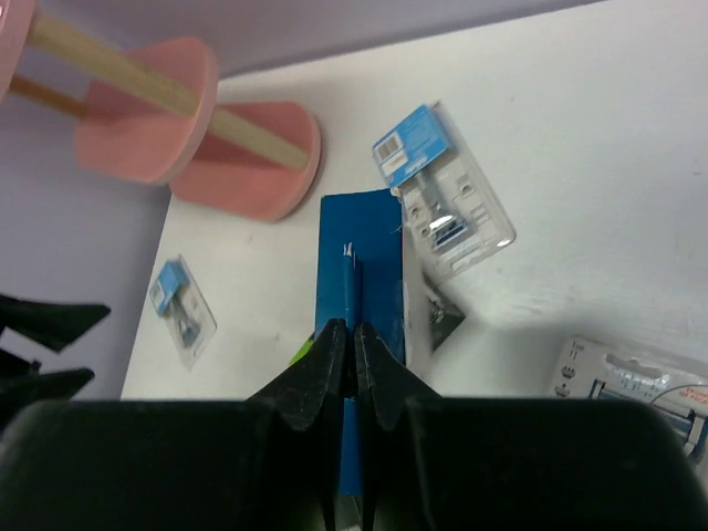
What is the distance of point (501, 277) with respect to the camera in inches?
16.46

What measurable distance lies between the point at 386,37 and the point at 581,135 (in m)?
0.292

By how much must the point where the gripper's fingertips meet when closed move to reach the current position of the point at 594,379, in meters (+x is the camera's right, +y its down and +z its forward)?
(0.193, 0.072, 0.188)

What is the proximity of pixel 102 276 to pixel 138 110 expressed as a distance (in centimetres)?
41.5

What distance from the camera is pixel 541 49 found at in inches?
16.97

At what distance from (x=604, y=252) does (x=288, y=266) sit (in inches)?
15.36

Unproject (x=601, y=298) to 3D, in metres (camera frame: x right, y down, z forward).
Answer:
(0.209, 0.029, 0.362)

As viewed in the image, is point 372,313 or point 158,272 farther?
point 158,272

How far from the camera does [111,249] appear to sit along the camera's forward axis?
0.833 meters

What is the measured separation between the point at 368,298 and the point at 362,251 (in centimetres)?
1.9

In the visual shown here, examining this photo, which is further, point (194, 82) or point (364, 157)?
point (364, 157)

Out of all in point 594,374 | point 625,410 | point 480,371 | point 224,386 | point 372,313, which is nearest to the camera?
point 625,410

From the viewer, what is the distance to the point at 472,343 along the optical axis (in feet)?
1.393

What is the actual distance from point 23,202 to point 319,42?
0.553m

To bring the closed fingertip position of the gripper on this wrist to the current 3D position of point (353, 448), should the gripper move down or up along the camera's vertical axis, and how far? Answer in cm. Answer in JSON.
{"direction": "down", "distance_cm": 3.9}

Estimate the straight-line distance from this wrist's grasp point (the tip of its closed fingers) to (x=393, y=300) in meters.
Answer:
0.024

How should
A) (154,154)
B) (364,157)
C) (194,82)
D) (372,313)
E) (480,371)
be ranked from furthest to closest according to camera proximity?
(364,157), (154,154), (194,82), (480,371), (372,313)

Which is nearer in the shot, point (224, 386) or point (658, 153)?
point (658, 153)

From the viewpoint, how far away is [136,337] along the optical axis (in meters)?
0.855

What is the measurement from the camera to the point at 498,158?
0.441 meters

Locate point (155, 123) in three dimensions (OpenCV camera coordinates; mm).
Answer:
(-230, -165, 507)

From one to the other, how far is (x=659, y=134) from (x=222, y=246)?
1.961 ft

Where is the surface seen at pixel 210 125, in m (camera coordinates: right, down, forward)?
(-0.154, -0.151, 0.473)

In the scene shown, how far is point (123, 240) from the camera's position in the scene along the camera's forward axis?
848 mm

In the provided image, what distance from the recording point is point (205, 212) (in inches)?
30.40

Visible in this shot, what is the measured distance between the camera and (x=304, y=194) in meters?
0.593

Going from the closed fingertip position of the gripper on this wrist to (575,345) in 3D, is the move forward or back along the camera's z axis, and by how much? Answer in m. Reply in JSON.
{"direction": "forward", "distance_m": 0.202}
